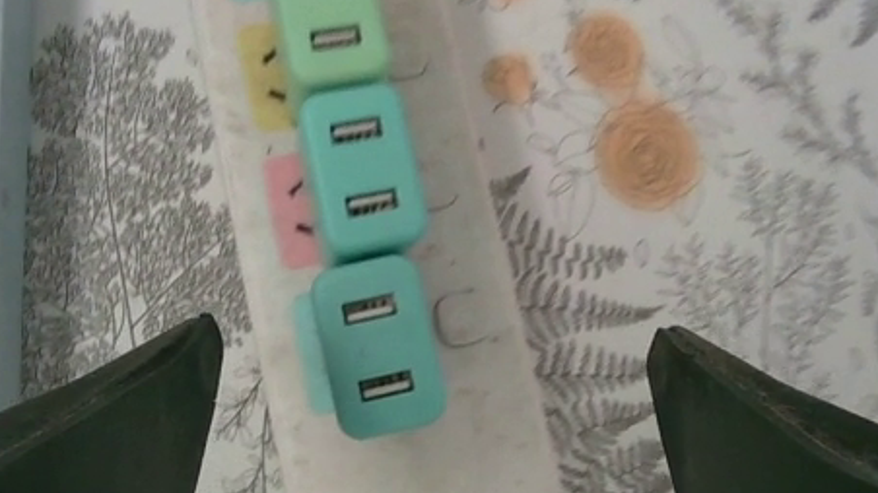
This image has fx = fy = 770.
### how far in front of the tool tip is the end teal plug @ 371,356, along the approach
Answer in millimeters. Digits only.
12

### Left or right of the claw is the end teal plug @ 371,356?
left

